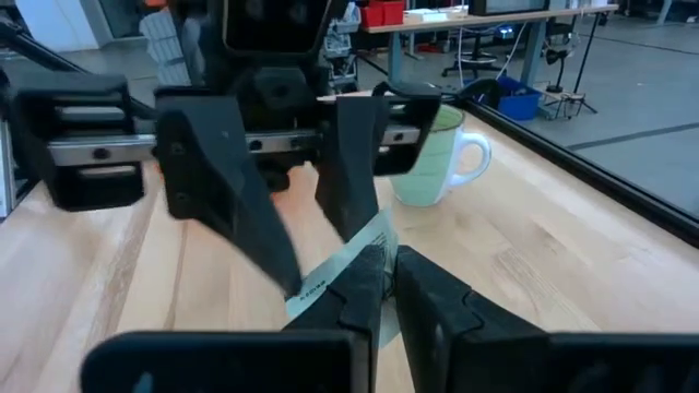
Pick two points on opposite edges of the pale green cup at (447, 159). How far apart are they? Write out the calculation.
Real size ≈ 10.1 cm
Endpoints: (415, 206), (467, 133)
Apparent size = √((467 - 415)² + (206 - 133)²) = 90 px
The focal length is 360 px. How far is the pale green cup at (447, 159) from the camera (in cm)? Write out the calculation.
Depth = focal length × real size / apparent size = 360 × 10.1 / 90 = 40.4 cm
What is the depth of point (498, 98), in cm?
70.1
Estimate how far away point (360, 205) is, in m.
0.139
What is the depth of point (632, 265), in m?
0.326
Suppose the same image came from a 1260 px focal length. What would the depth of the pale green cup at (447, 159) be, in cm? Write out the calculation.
Depth = focal length × real size / apparent size = 1260 × 10.1 / 90 = 141.4 cm
